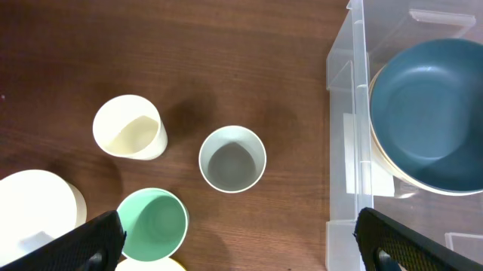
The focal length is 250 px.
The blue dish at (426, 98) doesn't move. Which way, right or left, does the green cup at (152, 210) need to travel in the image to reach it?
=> Right
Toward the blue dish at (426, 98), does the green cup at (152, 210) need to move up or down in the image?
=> Up
